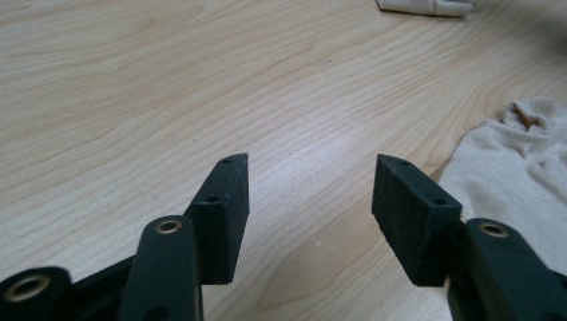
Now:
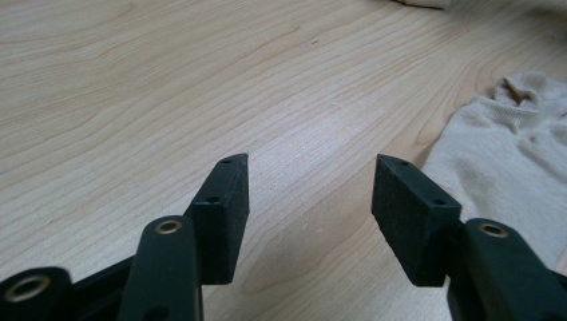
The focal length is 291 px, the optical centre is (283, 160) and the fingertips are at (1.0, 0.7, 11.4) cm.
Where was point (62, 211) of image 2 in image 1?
[82, 221]
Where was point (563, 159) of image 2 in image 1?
out of view
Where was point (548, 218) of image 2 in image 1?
[559, 244]
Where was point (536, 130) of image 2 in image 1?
[546, 155]
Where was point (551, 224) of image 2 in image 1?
[562, 250]
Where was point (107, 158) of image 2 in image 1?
[127, 170]
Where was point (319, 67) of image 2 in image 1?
[333, 86]
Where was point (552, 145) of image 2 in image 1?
[562, 170]
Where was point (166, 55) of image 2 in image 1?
[185, 70]
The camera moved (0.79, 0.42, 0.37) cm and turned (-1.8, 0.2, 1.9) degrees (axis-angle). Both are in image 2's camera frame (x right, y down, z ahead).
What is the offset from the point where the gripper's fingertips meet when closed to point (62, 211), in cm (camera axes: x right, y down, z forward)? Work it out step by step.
Match in image 1: (82, 221)
Lens distortion: small
With the camera's turn undone = (82, 221) rotated by (1.8, -0.2, -1.9) degrees = (84, 218)
Shift in x = 84 - 62 = 22 px
Pixels from centre = 84 - 283 = -199 px
Depth = (focal length * move right - pixels from centre * move ahead) / shift = (291 * 0.79 - (-199) * 0.37) / 22 = (229.89 - (-73.63)) / 22 = 303.52 / 22 = 13.8 cm
Right of the camera = (x - centre x) * depth / focal length = (62 - 283) * 13.8 / 291 = -10.5 cm
Down from the camera = (y - centre y) * depth / focal length = (211 - 160) * 13.8 / 291 = 2.4 cm
From the fingertips = (right, down, depth) - fingertips = (-10.5, 2.4, 13.8) - (1.0, 0.7, 11.4) = (-11.5, 1.7, 2.4) cm
Would the fingertips close on that exact spot? no
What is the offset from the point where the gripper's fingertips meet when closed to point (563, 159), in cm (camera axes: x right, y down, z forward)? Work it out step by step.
Match in image 1: out of view, so can't triangulate
Estimated depth ≈ 16.8 cm
Right of the camera = (x - centre x) * depth / focal length = (563 - 283) * 16.8 / 291 = 16.2 cm
Down from the camera = (y - centre y) * depth / focal length = (159 - 160) * 16.8 / 291 = -0.1 cm
From the fingertips = (right, down, depth) - fingertips = (16.2, -0.1, 16.8) - (1.0, 0.7, 11.4) = (15.2, -0.8, 5.4) cm
Would the fingertips close on that exact spot? no
